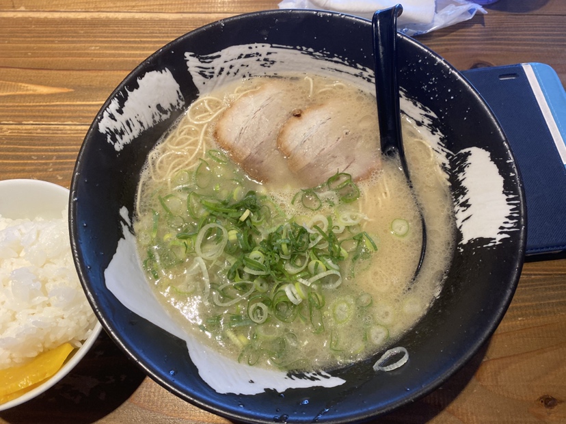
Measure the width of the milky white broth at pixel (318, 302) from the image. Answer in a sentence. Side to side, the width of the milky white broth at pixel (318, 302) is about 6 in.
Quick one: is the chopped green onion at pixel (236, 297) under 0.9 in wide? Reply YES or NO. YES
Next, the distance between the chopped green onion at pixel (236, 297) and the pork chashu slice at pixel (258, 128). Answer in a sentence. A string stretched from the chopped green onion at pixel (236, 297) to the pork chashu slice at pixel (258, 128) would measure 4 in.
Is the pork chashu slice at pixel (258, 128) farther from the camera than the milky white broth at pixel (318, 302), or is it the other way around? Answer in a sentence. Out of the pork chashu slice at pixel (258, 128) and the milky white broth at pixel (318, 302), the one further from the camera is the pork chashu slice.
